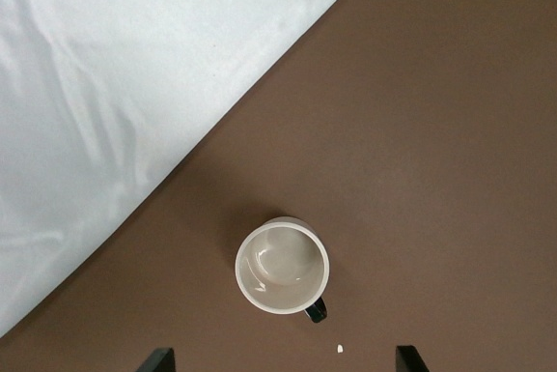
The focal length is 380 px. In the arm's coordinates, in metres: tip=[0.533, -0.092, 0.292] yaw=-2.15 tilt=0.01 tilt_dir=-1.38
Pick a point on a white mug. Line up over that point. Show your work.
White mug: pixel (282, 267)
Spot straight below the gripper: (297, 239)
Offset right in the picture ~ -0.020 m
Offset up in the picture ~ -0.036 m
Picture right, in the arm's axes = (cos(yaw), sin(yaw)) = (cos(-2.15), sin(-2.15)) = (-0.547, -0.837)
Picture up, in the arm's axes = (-sin(yaw), cos(yaw)) = (0.837, -0.547)
Move = offset right * picture right + offset up * picture up = -0.020 * (-0.547, -0.837) + (-0.036) * (0.837, -0.547) = (-0.019, 0.036) m
Target = tip + move = (0.533, -0.092) + (-0.019, 0.036) = (0.514, -0.056) m
Length of the move = sqrt((-0.019)**2 + 0.036**2) = 0.041 m
Lined up already (within 0.02 m)? 0.041 >= 0.02, so no
